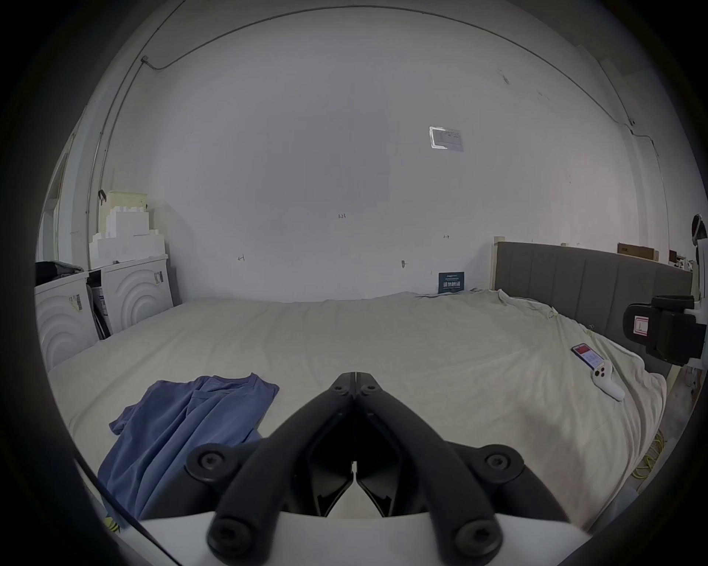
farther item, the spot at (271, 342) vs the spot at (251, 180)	The spot at (251, 180)
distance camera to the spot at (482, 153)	40in
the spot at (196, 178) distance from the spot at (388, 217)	53in
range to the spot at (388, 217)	44in
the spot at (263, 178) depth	42in
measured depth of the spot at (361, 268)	46in
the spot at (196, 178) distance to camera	42in
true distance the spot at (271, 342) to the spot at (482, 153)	62in
